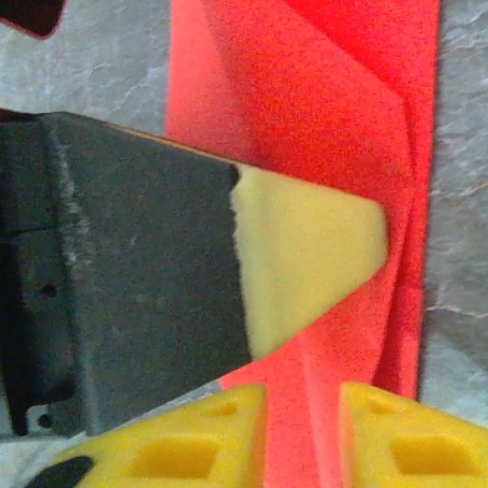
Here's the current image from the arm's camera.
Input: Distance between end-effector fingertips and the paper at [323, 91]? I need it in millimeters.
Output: 75 millimeters away.
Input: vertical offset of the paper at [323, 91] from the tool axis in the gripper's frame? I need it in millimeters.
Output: It's 49 millimeters up in the gripper's frame.
